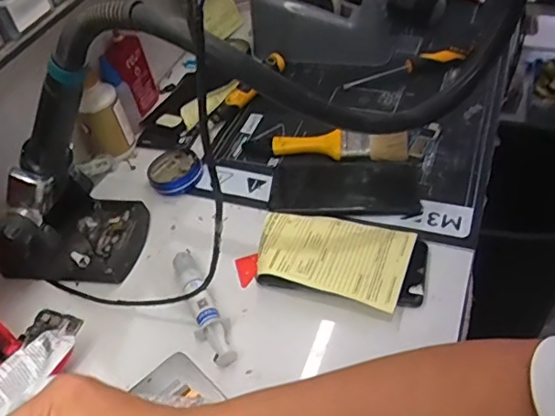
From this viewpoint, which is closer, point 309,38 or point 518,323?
point 309,38

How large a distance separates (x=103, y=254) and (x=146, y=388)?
169 millimetres

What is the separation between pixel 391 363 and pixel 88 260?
34.4 cm

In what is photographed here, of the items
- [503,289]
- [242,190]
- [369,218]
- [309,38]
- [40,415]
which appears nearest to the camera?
[40,415]

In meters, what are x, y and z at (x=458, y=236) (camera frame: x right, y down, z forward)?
(0.183, 0.029, 0.538)

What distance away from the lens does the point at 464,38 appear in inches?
32.51

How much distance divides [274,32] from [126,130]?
0.273m

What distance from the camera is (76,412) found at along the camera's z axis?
1.045 feet

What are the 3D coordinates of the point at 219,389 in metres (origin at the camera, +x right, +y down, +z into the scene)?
(-0.049, 0.155, 0.468)

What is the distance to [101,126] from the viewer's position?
66.6 cm

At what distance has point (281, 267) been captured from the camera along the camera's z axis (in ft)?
1.679

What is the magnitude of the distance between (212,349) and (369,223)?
0.670 feet

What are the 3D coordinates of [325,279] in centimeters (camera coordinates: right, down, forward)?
(4.5, 6.6, 50.3)

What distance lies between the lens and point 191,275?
53.6 centimetres

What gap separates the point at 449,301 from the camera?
0.496 meters

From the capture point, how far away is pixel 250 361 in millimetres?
485

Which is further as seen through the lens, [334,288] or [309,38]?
[309,38]

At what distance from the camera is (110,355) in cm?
52.2

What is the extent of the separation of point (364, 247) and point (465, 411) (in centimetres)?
19.7

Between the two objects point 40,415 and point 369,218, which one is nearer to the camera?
point 40,415

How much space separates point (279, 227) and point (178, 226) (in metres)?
0.129

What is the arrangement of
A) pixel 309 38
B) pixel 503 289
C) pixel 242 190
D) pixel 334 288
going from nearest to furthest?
pixel 334 288, pixel 242 190, pixel 309 38, pixel 503 289

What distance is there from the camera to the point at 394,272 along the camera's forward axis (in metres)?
0.508
